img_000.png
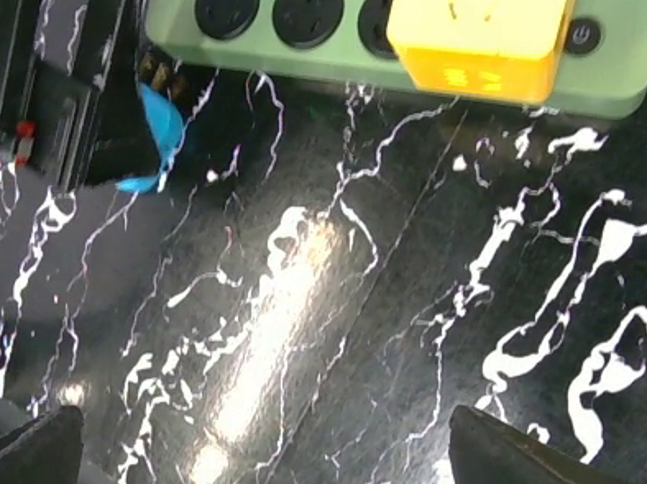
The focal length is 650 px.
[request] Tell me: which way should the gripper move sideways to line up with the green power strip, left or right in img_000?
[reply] right
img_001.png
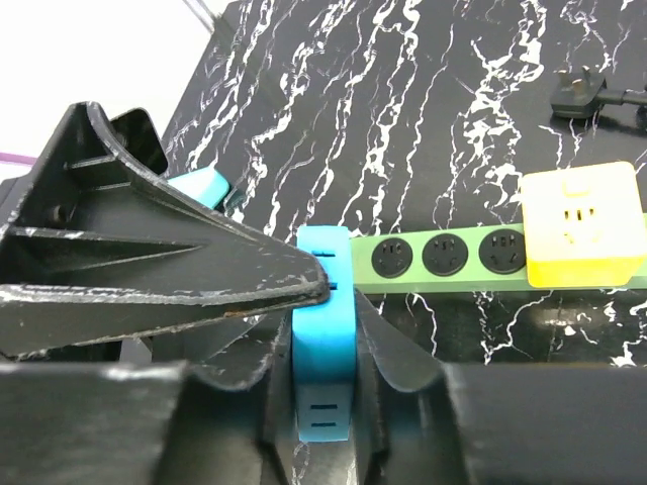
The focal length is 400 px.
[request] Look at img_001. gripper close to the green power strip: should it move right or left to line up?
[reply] right
